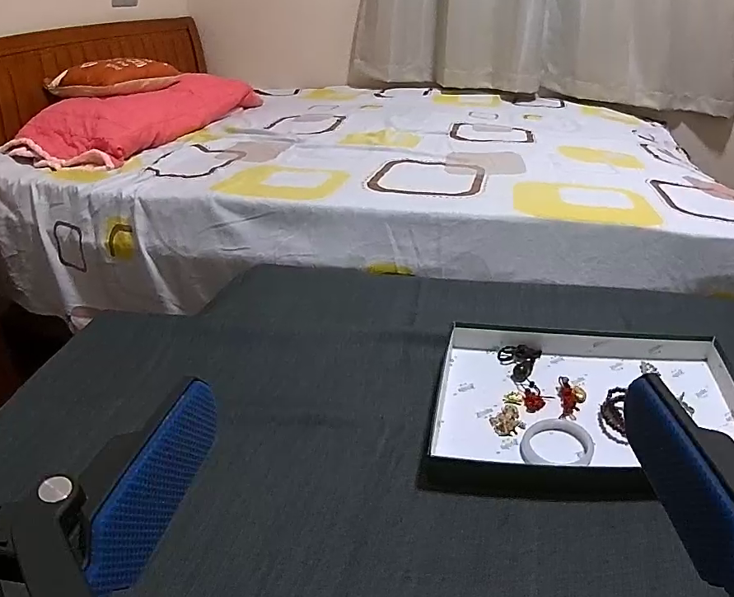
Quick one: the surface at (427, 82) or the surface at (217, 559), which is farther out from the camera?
My answer is the surface at (427, 82).
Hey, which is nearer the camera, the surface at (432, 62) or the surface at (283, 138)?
Closer: the surface at (283, 138)
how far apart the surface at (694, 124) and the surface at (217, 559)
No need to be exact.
Looks like 2.3 m.
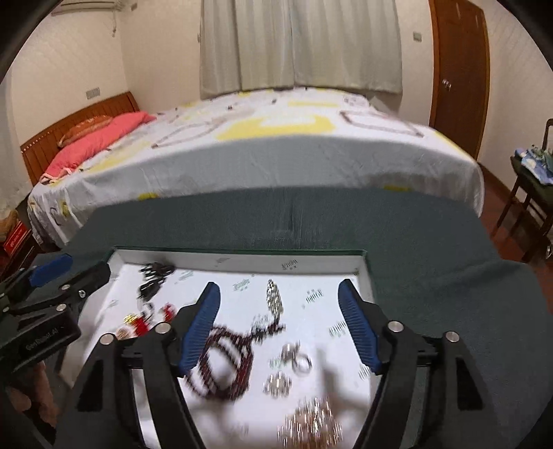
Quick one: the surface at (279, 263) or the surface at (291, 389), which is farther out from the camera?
My answer is the surface at (279, 263).
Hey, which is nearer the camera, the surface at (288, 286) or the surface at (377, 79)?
Closer: the surface at (288, 286)
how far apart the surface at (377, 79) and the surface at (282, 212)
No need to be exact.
Looks like 1.7 m.
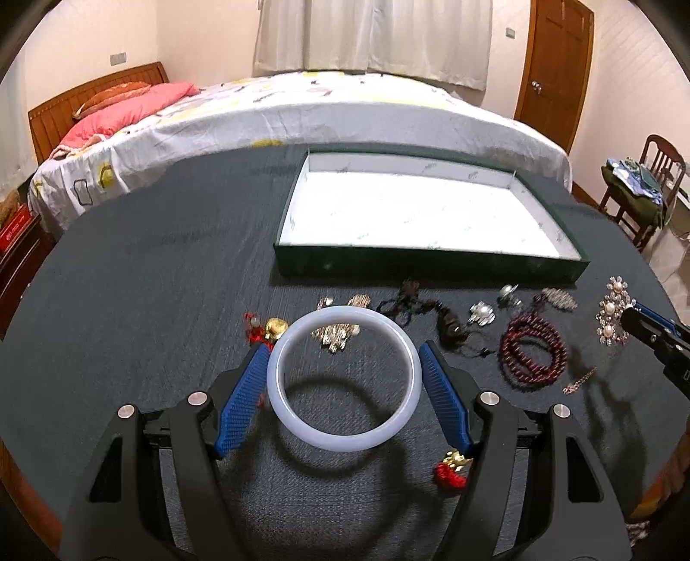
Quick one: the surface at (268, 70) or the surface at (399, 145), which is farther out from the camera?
My answer is the surface at (268, 70).
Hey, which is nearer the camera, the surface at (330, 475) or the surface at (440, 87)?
Closer: the surface at (330, 475)
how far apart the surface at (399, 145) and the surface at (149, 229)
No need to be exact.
Looks like 0.5 m.
